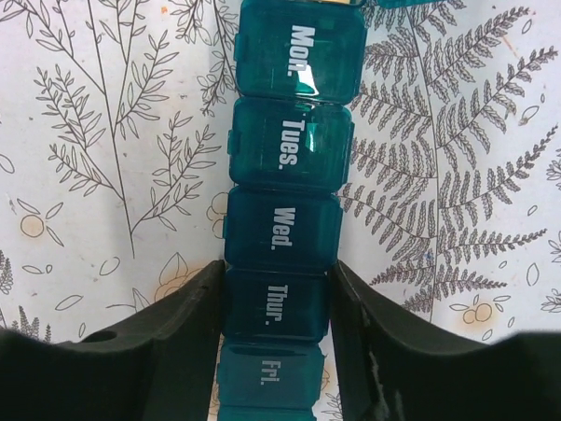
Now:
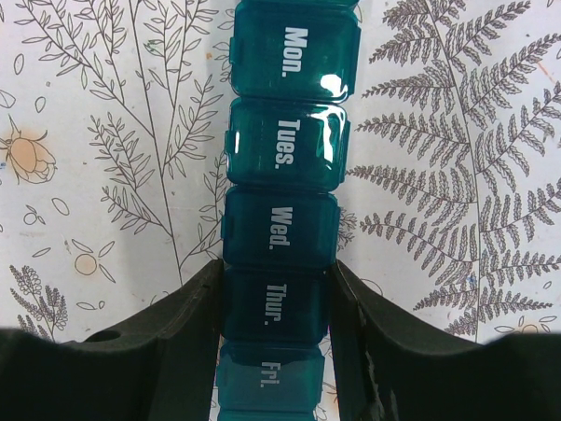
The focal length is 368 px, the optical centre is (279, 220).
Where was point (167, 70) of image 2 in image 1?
[119, 23]
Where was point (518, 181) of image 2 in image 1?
[478, 158]
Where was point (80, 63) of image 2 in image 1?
[25, 9]
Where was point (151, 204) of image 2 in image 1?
[102, 166]
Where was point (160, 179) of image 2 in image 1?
[112, 139]
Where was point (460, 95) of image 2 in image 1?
[424, 66]
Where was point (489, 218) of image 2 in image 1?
[448, 195]
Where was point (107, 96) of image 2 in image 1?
[55, 47]
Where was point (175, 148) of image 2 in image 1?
[128, 107]
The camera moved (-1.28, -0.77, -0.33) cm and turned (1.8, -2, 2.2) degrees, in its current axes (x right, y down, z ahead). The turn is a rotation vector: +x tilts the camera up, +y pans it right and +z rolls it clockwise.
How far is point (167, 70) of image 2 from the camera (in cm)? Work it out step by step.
In image 1: (119, 23)
Lens distortion: small
Corrected for the turn = (119, 23) rotated by (-1.8, 2, -2.2) degrees = (129, 46)
Shift in x = 129 - 167 = -38 px
Pixels from centre = 129 - 279 = -150 px
Depth = (focal length × move right - pixels from centre × move ahead) / shift = (368 × (-1.28) - (-150) × (-0.33)) / (-38) = (-471.04 - 49.5) / (-38) = -520.54 / (-38) = 13.7 cm
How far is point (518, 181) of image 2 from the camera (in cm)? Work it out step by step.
In image 1: (478, 158)
Lens distortion: small
Corrected for the turn = (478, 158) rotated by (-1.8, 2, -2.2) degrees = (491, 161)
Shift in x = 491 - 518 = -27 px
Pixels from centre = 491 - 279 = 212 px
Depth = (focal length × move right - pixels from centre × move ahead) / shift = (368 × (-1.28) - 212 × (-0.33)) / (-27) = (-471.04 - (-69.96)) / (-27) = -401.08 / (-27) = 14.9 cm
